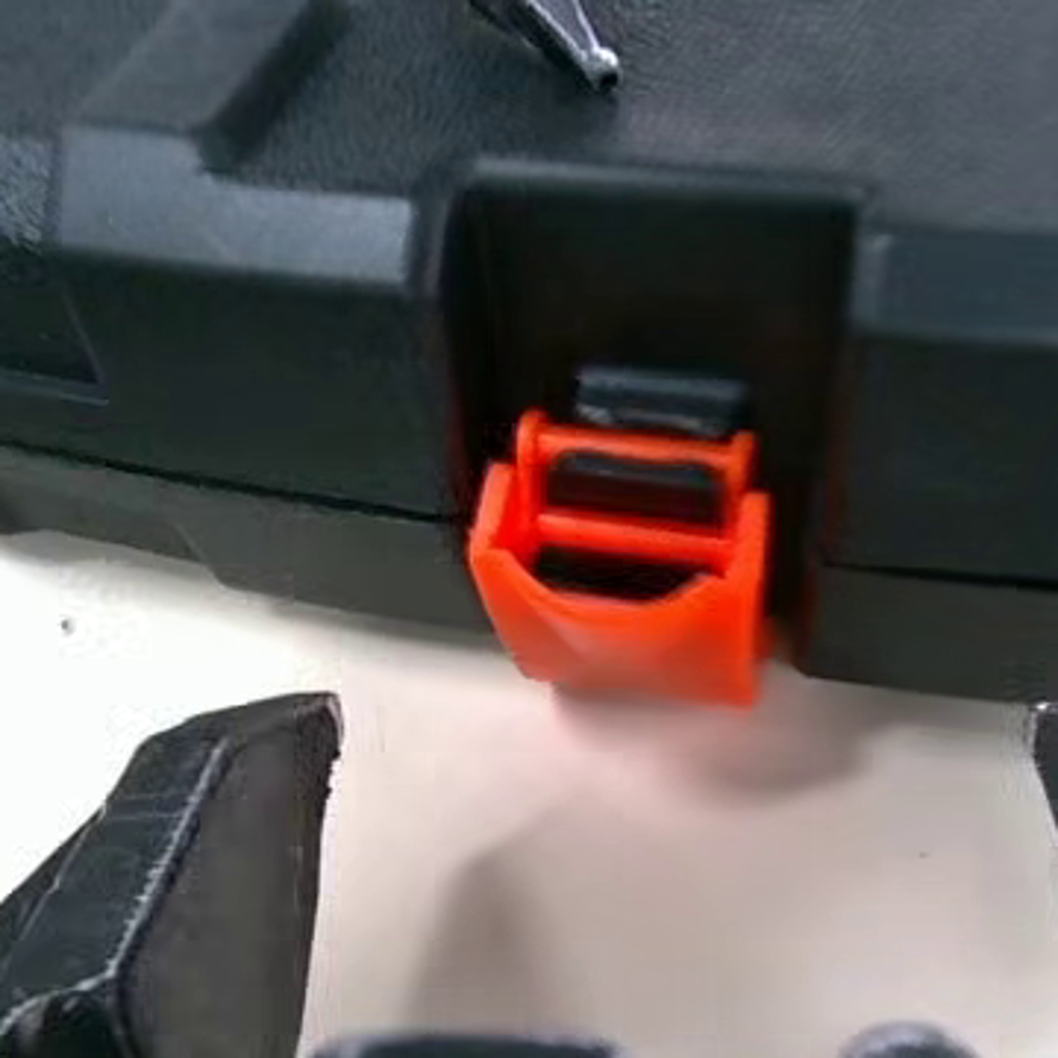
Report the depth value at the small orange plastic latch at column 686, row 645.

Looks like 10.8cm.

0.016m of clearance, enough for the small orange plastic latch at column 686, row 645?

No.

